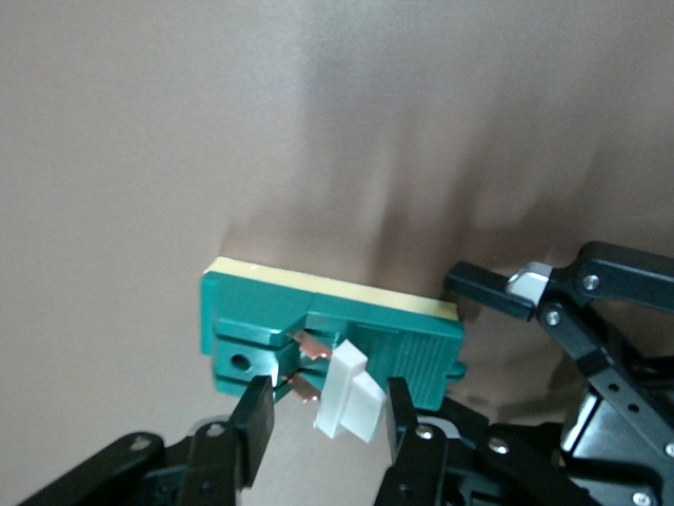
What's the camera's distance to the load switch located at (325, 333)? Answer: Roughly 6.9 in
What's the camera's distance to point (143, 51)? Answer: Roughly 6.7 in
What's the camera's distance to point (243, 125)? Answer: Roughly 6.9 in
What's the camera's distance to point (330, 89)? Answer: Roughly 6.5 in
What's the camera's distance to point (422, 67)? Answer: Roughly 6.2 in
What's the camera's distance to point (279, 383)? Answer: Roughly 6.8 in
